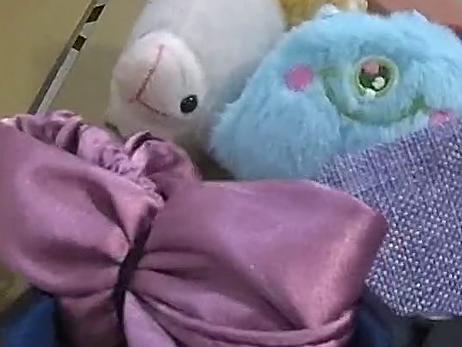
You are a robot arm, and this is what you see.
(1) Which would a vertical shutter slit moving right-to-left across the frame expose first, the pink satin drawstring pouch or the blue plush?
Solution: The blue plush
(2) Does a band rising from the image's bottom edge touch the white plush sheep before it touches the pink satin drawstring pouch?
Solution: No
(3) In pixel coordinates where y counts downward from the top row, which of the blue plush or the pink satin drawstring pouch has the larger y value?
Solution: The pink satin drawstring pouch
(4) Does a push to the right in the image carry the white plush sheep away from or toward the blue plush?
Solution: Toward
